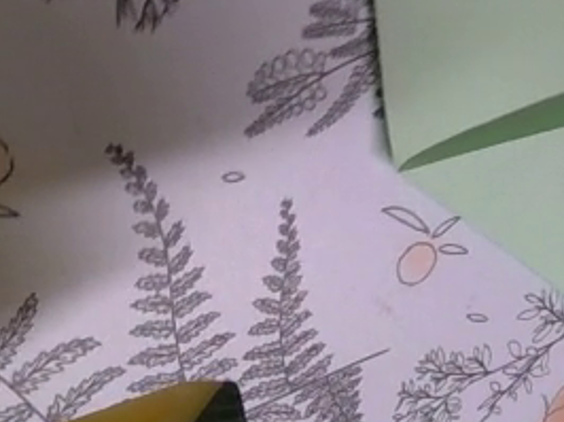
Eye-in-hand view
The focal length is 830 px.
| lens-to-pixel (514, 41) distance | 14.1 cm |
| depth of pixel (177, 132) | 11.5 cm |
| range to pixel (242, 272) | 12.8 cm |
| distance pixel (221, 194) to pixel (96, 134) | 2.0 cm |
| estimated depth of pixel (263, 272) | 13.0 cm |
